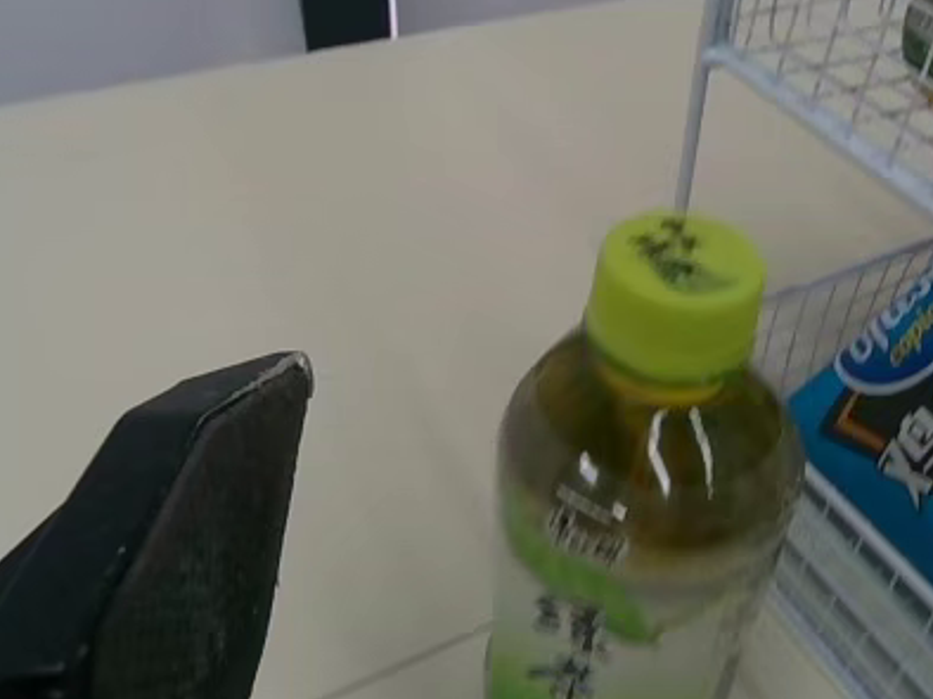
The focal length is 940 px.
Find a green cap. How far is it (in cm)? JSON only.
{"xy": [673, 309], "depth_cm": 15.5}
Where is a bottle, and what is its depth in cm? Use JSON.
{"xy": [647, 451], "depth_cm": 17.0}
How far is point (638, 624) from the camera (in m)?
0.182
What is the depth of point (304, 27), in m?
0.701
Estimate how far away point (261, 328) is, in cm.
37.2
